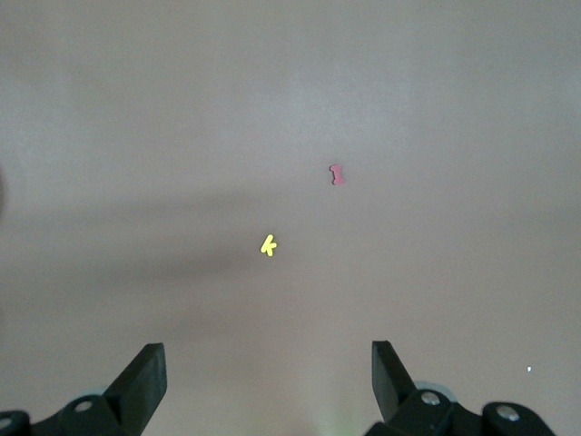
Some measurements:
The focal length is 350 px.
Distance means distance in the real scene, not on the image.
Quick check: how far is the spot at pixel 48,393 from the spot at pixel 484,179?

They're about 866 mm apart.

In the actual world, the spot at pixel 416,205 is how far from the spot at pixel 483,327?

About 279 mm.

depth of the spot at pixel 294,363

653 mm or so.

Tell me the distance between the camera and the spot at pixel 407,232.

It's roughly 614 mm from the lens.

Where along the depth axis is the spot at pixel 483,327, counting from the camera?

662 mm, roughly.

